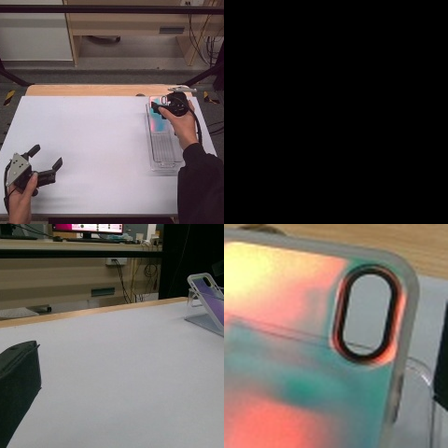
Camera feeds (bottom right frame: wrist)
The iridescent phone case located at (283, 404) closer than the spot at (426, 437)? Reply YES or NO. YES
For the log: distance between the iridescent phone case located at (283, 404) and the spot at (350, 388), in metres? 0.022
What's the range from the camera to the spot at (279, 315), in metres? 0.146
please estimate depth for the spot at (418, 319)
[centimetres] 25.6
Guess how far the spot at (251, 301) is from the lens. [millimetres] 145
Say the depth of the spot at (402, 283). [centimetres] 14.2
